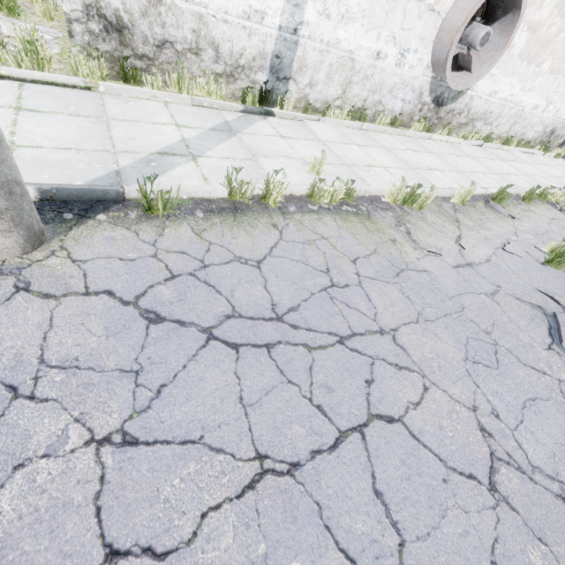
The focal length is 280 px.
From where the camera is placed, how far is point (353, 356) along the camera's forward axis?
98.4 inches

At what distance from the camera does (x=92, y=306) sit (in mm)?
2145

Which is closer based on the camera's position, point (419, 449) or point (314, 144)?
point (419, 449)

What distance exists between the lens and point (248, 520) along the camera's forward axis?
5.12 ft

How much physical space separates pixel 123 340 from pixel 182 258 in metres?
0.96

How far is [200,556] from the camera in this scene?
1.42 meters

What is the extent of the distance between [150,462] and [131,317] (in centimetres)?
103

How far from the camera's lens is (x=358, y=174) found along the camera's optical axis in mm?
5391

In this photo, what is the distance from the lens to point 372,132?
7668mm

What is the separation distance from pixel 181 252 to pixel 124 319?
87cm

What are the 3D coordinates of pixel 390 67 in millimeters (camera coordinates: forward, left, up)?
(7363, -2819, 5603)

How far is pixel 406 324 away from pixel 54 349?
3.02 metres

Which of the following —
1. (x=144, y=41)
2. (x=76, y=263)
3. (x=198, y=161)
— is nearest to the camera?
(x=76, y=263)

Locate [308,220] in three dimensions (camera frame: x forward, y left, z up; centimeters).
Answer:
(380, -35, 84)

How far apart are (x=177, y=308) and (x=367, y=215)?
322 cm

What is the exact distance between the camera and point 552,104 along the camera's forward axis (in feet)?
38.3

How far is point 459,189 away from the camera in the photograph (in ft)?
19.7

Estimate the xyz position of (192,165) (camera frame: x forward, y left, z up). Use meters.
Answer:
(3.94, 1.25, 1.63)

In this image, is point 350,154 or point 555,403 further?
point 350,154

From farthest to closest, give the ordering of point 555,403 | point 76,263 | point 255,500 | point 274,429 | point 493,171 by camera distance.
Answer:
point 493,171
point 555,403
point 76,263
point 274,429
point 255,500

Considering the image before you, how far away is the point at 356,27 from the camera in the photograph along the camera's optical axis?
6305mm

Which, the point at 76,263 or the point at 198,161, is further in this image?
the point at 198,161

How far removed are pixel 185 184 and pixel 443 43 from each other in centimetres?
799
